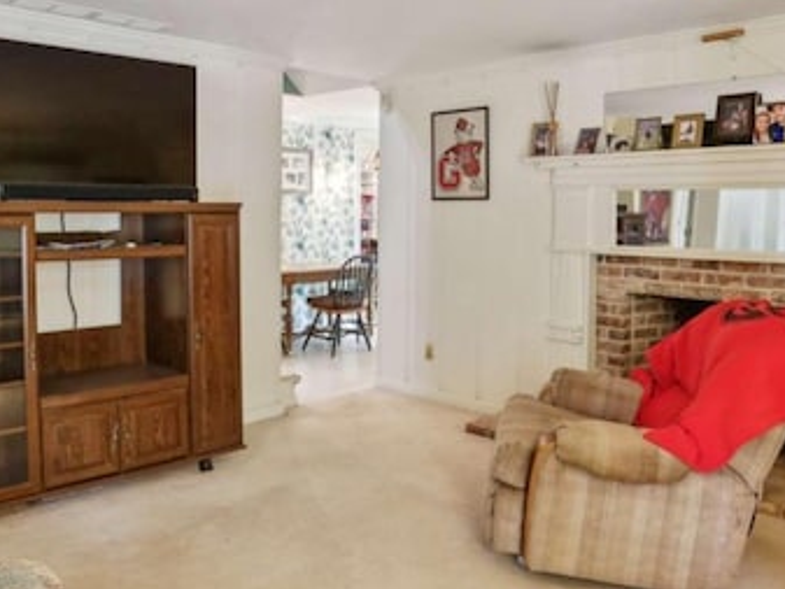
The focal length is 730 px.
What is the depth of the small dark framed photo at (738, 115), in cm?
371.8
